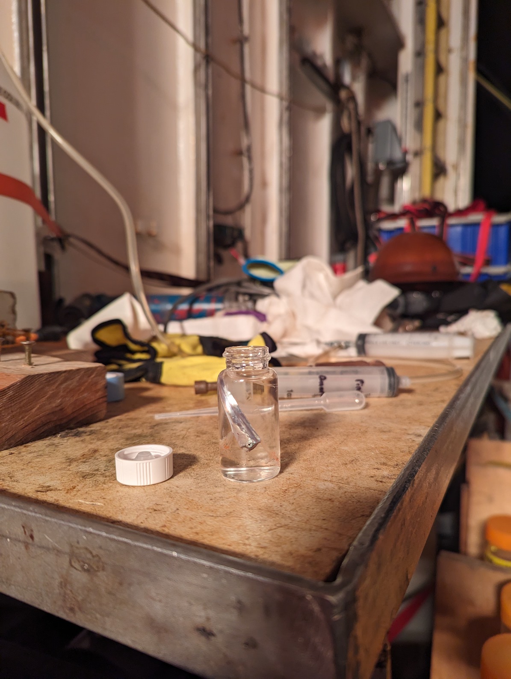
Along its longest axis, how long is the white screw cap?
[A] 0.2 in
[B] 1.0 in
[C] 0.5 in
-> B
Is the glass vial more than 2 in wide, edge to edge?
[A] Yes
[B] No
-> B
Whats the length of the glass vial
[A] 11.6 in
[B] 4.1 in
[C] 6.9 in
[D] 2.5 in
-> D
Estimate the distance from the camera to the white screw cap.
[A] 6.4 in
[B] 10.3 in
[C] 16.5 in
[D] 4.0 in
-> B
